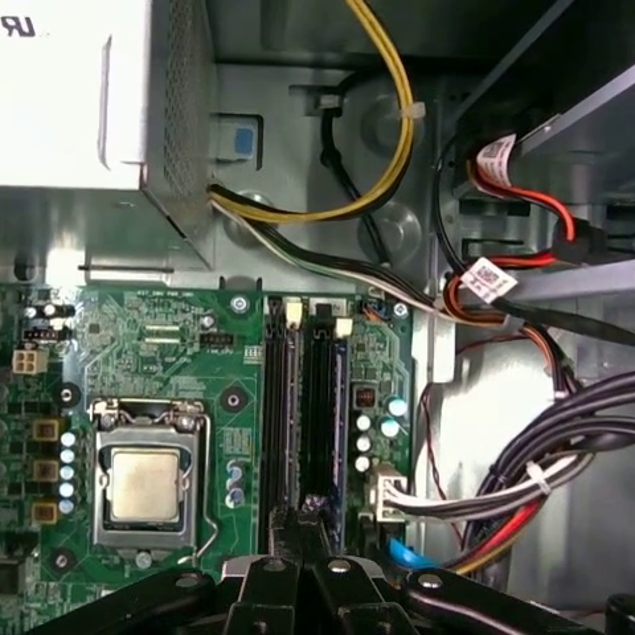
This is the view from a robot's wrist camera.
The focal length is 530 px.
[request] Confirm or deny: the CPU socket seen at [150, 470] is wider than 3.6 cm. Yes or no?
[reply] Yes
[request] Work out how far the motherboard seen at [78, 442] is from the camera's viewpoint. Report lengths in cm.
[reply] 23.4 cm
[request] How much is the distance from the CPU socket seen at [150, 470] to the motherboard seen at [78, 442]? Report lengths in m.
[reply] 0.035 m
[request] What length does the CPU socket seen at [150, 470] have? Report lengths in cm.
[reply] 6.6 cm
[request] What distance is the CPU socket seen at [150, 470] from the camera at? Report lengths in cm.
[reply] 23.1 cm
